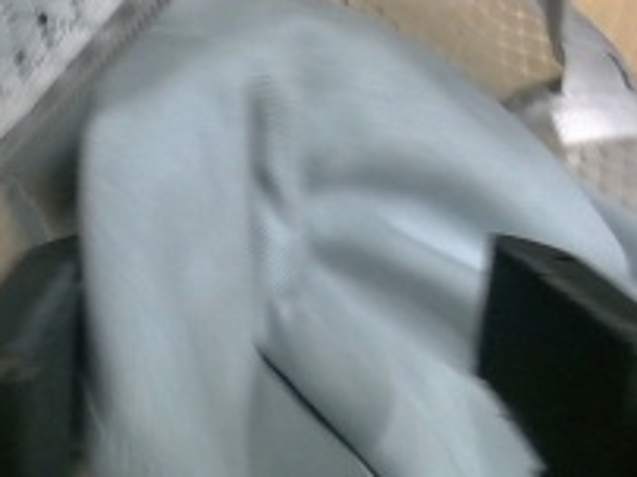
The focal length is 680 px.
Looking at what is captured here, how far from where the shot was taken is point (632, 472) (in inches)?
2.91

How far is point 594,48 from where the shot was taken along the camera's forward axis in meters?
0.294

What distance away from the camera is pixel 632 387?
0.072 metres

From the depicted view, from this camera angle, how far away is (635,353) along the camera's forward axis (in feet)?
0.236
